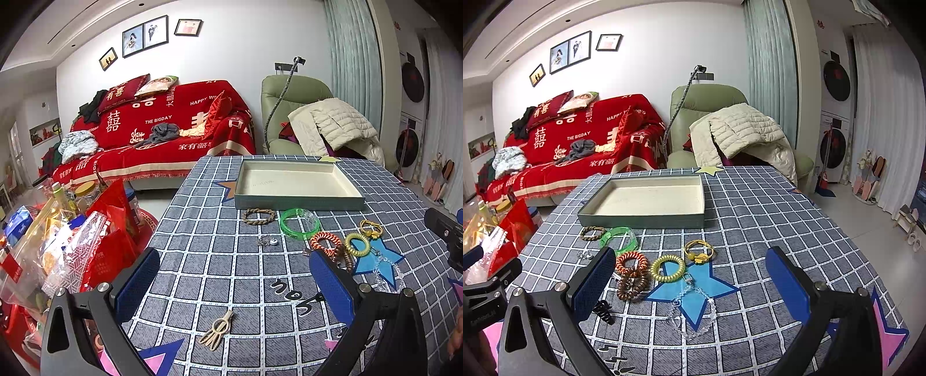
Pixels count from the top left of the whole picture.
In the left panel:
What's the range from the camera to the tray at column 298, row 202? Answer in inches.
13.3
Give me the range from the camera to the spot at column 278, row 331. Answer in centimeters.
15.5
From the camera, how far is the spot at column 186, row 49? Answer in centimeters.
146.1
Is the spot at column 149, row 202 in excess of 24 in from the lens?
Yep.
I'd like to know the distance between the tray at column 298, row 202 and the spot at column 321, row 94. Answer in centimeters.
149.1
